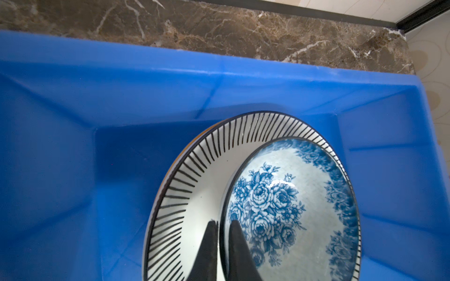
Question: Determine whether the gripper is lined up with the blue plastic bin located at (105, 107) to a tolerance of 0.05 metres. Write 1 for yes and 0 for no.
Answer: 0

Question: How far away along the pointing direction is the blue floral bowl located at (289, 199) from the gripper fingertips in metres?
Answer: 0.053

Question: what's the forward distance to the blue plastic bin located at (105, 107) from the fingertips along the gripper's axis
Use metres.
Answer: 0.045

Question: How far is the blue floral bowl located at (289, 199) displaced sideways from the gripper fingers in metres?
Answer: right by 0.067

